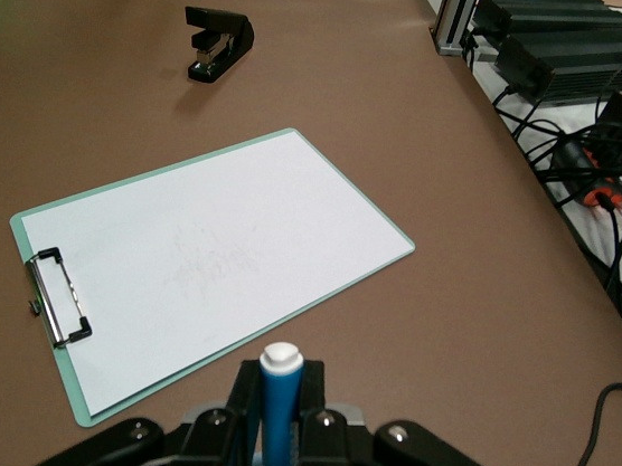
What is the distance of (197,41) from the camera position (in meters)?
0.556

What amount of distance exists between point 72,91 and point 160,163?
0.188 meters

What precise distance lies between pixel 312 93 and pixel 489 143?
24.2 centimetres

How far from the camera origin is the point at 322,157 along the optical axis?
0.494 metres

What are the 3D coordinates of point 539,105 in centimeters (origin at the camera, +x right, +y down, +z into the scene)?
(34.4, -19.2, 64.4)

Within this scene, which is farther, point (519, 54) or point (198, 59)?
point (519, 54)

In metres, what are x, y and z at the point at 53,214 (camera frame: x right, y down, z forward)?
(-0.238, -0.018, 0.398)

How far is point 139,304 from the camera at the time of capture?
343 millimetres

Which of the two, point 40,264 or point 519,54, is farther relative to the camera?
point 519,54

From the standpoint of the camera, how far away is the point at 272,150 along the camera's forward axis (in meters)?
0.493

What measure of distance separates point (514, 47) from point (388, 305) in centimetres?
51.7

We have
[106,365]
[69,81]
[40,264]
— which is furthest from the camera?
[69,81]

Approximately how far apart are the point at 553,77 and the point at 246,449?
659mm

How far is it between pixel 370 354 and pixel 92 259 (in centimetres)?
24.6

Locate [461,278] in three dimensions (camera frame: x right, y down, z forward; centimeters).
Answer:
(13.8, 4.2, 39.7)

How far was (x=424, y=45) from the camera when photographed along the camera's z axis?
0.730 metres

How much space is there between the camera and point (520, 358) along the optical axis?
0.348 m

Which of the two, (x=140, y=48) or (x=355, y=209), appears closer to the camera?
(x=355, y=209)

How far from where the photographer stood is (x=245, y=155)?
0.482 meters

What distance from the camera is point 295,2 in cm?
79.7

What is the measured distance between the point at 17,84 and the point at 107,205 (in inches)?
10.47

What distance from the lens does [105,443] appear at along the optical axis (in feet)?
0.351

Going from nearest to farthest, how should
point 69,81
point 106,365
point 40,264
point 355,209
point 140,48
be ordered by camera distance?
point 106,365, point 40,264, point 355,209, point 69,81, point 140,48
